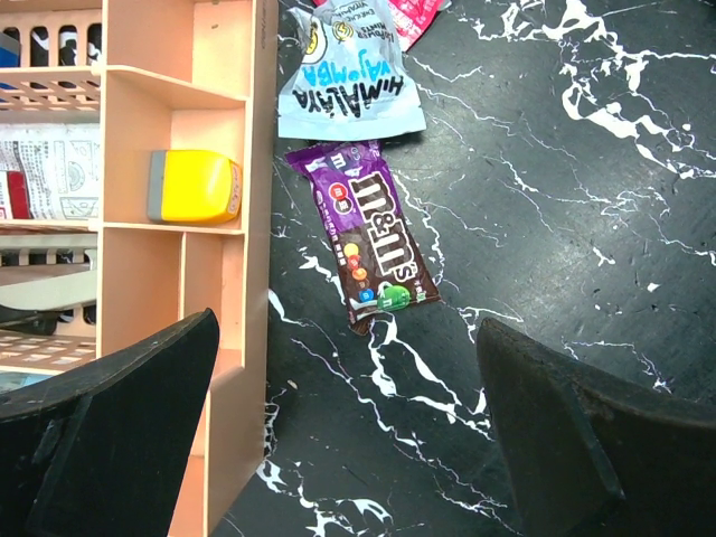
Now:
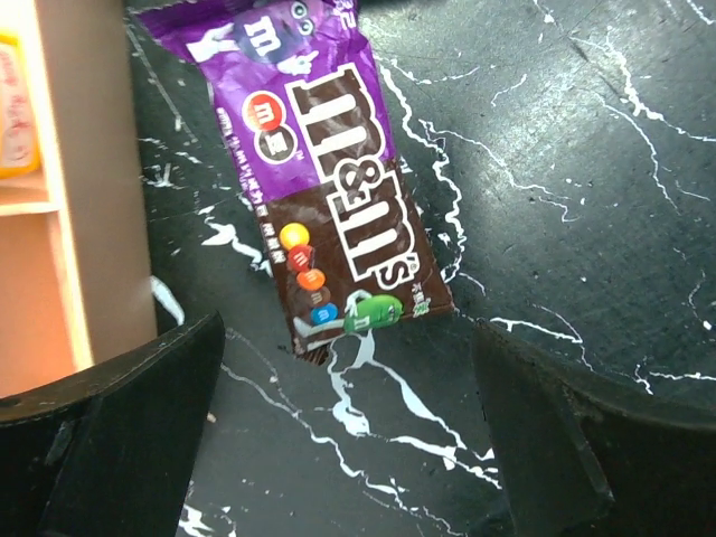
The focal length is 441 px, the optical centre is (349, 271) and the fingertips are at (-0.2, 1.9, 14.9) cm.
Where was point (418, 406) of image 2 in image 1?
[427, 372]
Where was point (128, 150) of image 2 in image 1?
[267, 217]
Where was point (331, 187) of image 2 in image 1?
[369, 225]
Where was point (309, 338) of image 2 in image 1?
[358, 311]
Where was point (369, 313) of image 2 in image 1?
[391, 297]
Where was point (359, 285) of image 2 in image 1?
[385, 278]
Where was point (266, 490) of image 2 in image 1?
[327, 445]
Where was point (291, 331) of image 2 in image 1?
[347, 307]
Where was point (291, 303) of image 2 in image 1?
[348, 291]
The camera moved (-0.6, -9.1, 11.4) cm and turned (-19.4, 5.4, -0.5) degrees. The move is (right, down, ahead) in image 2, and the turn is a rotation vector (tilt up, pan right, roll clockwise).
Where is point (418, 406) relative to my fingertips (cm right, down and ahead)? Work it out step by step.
Match in image 1: (427, 372)
Lens distortion: small
Without the rotation = (427, 372) rotated by (19.4, -5.4, 0.5) degrees = (383, 221)
Shift in y = 221 - 406 = -185 px
Pixels from centre = 221 - 271 = -50 px
Depth = (focal length × move down - pixels from centre × move ahead) / shift = (441 × (-9.1) - (-50) × 11.4) / (-185) = (-4013.1 - (-570)) / (-185) = -3443.1 / (-185) = 18.6 cm
Right of the camera = (x - centre x) × depth / focal length = (418 - 349) × 18.6 / 441 = 2.9 cm
Down from the camera = (y - centre y) × depth / focal length = (406 - 271) × 18.6 / 441 = 5.7 cm
Offset = (right, down, depth) - fingertips = (2.9, 5.7, 18.6) - (-0.2, 1.9, 14.9) = (3.1, 3.8, 3.7) cm
Is that point where the fingertips would close? no
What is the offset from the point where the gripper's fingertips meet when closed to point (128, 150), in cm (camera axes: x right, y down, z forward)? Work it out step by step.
Match in image 1: (267, 217)
Lens distortion: small
Without the rotation = (267, 217) rotated by (19.4, -5.4, 0.5) degrees = (212, 48)
Shift in y = 48 - 150 = -102 px
Pixels from centre = 48 - 271 = -223 px
Depth = (focal length × move down - pixels from centre × move ahead) / shift = (441 × (-9.1) - (-223) × 11.4) / (-102) = (-4013.1 - (-2542.2)) / (-102) = -1470.9 / (-102) = 14.4 cm
Right of the camera = (x - centre x) × depth / focal length = (128 - 349) × 14.4 / 441 = -7.2 cm
Down from the camera = (y - centre y) × depth / focal length = (150 - 271) × 14.4 / 441 = -4.0 cm
Offset = (right, down, depth) - fingertips = (-7.2, -4.0, 14.4) - (-0.2, 1.9, 14.9) = (-7.0, -5.9, -0.5) cm
Is that point where the fingertips would close? no
